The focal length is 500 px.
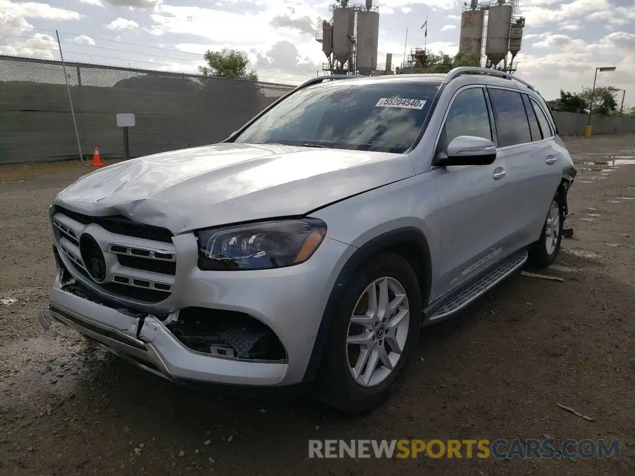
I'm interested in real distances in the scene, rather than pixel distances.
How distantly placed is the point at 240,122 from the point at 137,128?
3623 millimetres

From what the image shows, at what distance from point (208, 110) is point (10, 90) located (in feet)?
18.6

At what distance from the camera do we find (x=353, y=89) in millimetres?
3619

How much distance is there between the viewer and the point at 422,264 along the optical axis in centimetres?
279

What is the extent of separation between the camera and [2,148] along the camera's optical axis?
1223 cm

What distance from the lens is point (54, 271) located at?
454cm

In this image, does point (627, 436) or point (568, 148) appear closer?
point (627, 436)

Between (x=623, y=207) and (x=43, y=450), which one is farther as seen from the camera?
(x=623, y=207)

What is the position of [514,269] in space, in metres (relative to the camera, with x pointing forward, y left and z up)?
(4.10, -1.63, -0.26)

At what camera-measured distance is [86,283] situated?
2400mm

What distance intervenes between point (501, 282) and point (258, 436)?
2345 millimetres

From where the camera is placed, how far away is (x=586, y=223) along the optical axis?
7.46 m

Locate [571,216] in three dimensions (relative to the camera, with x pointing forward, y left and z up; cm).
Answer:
(786, -403, 34)

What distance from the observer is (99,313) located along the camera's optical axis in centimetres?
220

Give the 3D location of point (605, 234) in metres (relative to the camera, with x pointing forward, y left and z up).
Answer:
(6.72, -3.90, 0.05)

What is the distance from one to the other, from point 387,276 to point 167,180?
1.16 m

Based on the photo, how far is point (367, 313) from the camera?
2447 mm

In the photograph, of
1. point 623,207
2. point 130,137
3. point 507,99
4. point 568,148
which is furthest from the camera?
point 568,148

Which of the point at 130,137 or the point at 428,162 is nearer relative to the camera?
the point at 428,162

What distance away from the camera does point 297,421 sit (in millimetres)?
2533

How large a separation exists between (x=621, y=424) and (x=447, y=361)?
988 millimetres

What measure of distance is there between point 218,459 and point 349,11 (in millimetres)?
62804

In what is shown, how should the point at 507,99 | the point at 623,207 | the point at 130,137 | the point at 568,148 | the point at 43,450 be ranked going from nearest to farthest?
the point at 43,450
the point at 507,99
the point at 623,207
the point at 130,137
the point at 568,148
